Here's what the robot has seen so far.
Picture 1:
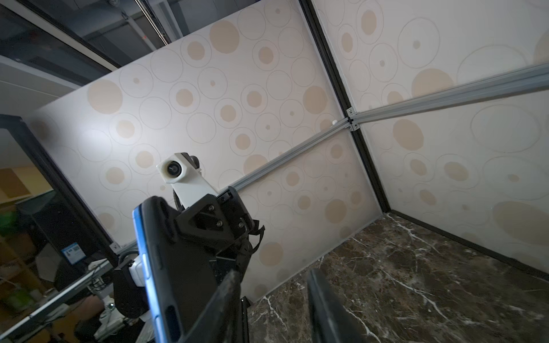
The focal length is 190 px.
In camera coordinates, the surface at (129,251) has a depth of 67.7 cm.
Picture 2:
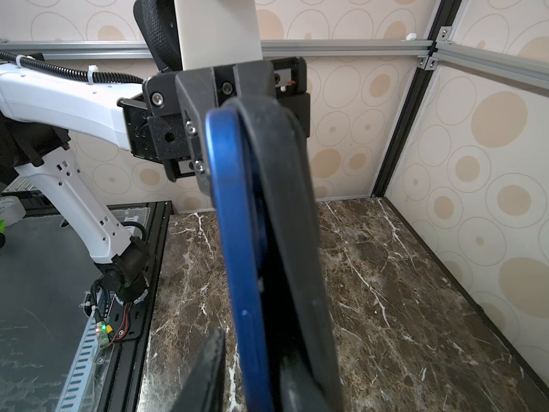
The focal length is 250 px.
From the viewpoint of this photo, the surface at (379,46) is 62.3 cm away.
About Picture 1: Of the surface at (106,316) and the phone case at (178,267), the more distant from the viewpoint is the surface at (106,316).
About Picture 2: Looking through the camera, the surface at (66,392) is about 39.6 cm away.
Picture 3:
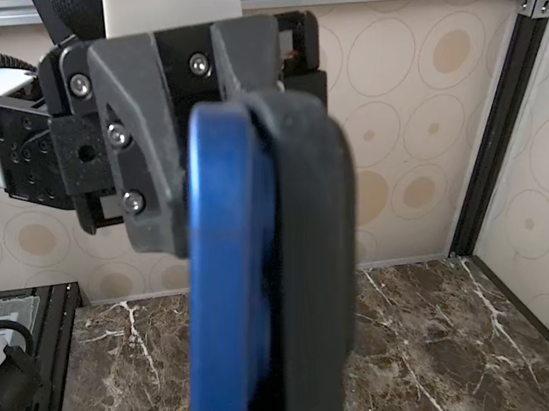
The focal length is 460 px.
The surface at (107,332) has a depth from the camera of 67.9 cm.
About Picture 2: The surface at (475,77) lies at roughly 59.5 cm from the camera.
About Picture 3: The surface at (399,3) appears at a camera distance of 71.0 cm.
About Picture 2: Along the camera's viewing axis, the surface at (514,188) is 54.9 cm out.
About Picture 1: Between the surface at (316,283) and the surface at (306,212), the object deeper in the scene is the surface at (306,212).
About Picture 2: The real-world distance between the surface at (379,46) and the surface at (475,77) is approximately 21.9 cm.
